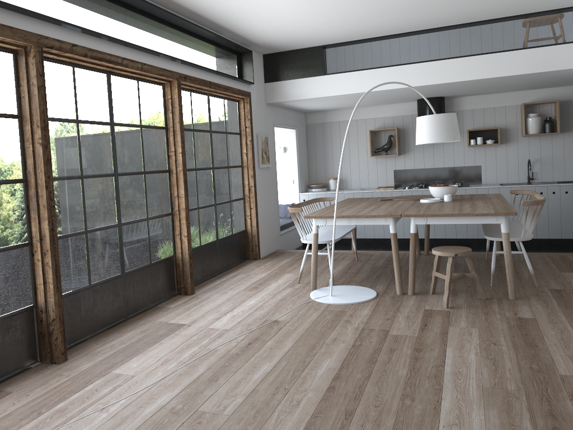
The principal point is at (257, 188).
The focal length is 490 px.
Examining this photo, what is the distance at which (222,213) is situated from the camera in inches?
238

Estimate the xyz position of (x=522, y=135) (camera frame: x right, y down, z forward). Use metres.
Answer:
(3.96, -0.80, 7.39)

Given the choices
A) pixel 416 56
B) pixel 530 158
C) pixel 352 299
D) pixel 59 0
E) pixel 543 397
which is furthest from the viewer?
pixel 530 158

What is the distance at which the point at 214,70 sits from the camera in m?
5.55

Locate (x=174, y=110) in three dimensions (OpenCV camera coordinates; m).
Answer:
(-0.84, -0.78, 4.95)

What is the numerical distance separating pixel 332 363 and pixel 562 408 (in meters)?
1.24

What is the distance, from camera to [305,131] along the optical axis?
29.0 feet

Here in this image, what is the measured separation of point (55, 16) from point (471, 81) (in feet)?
16.0

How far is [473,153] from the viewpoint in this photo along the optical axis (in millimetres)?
7835

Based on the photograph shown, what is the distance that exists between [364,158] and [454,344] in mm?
5436

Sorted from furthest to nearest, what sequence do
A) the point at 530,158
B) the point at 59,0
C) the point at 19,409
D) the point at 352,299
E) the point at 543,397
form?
the point at 530,158 > the point at 352,299 > the point at 59,0 > the point at 19,409 > the point at 543,397

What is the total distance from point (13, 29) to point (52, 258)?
59.6 inches

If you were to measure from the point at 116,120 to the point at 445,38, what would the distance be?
4.26 meters

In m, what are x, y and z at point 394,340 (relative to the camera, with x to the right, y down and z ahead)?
(0.96, 1.06, 3.46)

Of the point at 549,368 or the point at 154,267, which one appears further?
the point at 154,267

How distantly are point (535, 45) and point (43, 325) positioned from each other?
19.5 ft

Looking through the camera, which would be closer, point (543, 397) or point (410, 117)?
point (543, 397)

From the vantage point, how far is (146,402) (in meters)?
2.76

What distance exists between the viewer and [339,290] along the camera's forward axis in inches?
188

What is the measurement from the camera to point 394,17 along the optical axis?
18.4 feet

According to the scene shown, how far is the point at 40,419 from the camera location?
104 inches

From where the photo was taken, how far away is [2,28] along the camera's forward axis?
307 centimetres

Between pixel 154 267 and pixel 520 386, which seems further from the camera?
pixel 154 267
